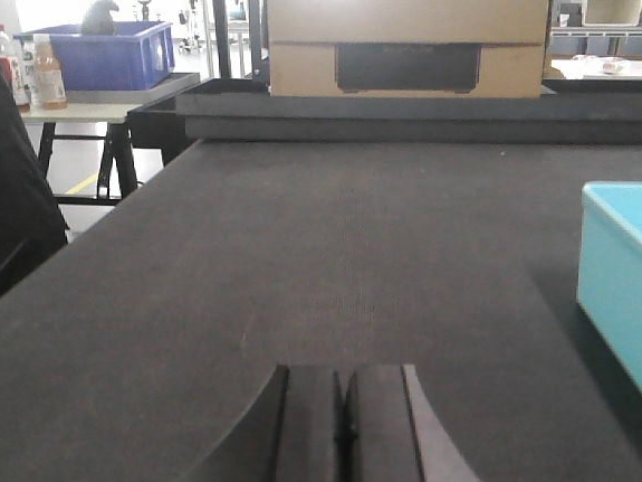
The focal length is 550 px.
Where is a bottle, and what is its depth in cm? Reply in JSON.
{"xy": [47, 66], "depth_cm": 143.5}
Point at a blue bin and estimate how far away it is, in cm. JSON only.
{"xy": [131, 60], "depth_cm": 152.7}
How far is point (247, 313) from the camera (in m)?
0.455
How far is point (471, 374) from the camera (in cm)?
37.9
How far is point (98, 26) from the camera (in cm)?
168.6
